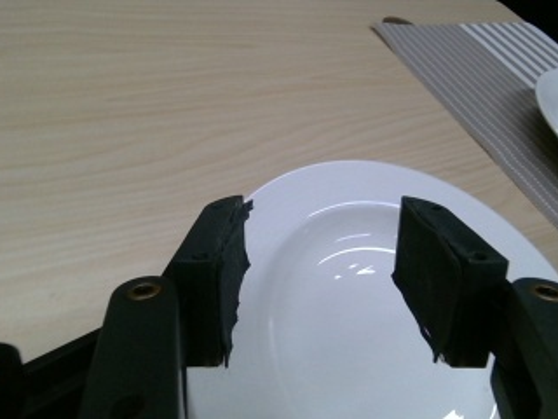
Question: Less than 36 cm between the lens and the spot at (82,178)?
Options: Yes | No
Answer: Yes

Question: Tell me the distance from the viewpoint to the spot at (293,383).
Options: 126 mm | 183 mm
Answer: 183 mm

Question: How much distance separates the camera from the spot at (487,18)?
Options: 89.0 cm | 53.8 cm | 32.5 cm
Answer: 53.8 cm

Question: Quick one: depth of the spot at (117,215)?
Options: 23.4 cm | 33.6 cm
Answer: 23.4 cm

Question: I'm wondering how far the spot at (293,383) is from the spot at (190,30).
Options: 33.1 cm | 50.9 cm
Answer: 33.1 cm

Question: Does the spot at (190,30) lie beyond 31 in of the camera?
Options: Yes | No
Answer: No

